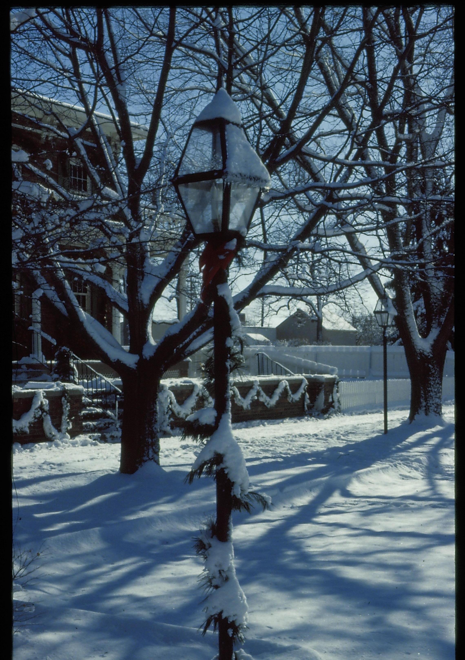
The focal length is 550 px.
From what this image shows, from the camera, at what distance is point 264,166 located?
11.0 feet

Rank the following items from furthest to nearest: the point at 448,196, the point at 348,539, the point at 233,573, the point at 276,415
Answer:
the point at 276,415 → the point at 448,196 → the point at 348,539 → the point at 233,573

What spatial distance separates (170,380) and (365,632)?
1079 centimetres

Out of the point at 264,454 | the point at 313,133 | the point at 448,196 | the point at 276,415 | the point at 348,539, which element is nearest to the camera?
the point at 348,539

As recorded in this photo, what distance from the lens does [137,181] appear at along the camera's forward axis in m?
7.59

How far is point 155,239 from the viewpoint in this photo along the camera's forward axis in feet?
19.7

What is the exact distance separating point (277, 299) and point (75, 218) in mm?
5621

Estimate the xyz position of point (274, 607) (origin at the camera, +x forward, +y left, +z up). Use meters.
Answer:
(4.31, -0.33, -2.17)

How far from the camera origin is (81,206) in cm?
471

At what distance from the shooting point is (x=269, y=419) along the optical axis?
1597cm

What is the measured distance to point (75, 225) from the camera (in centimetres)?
491

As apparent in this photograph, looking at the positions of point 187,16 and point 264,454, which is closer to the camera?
point 187,16

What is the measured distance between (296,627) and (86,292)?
15.0m

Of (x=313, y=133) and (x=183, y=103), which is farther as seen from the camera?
(x=183, y=103)

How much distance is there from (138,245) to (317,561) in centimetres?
372

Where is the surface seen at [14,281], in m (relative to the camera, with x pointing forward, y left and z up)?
(5.00, 1.97, 0.44)

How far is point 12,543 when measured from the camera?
111 inches

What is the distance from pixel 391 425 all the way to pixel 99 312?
9.89 m

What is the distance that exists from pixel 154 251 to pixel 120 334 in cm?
1334

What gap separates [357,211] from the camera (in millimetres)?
8242

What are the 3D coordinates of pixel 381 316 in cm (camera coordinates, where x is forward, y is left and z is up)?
(1432, -386, 35)

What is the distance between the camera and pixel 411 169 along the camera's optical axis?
8.23 m

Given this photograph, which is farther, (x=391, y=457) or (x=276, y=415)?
(x=276, y=415)
